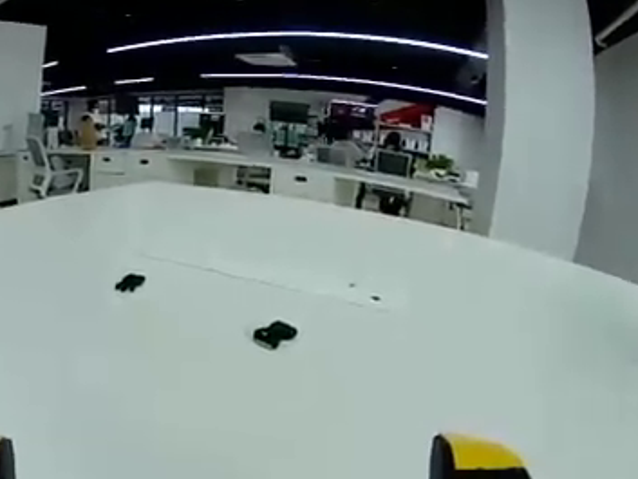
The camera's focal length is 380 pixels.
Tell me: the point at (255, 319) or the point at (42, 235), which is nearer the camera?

The point at (255, 319)

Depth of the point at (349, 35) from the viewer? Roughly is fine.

Around 4.24 m

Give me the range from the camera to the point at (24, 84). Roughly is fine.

Around 3.39 m

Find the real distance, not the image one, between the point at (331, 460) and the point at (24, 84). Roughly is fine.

Around 5.23 m

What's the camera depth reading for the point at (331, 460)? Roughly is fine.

Around 0.16 m

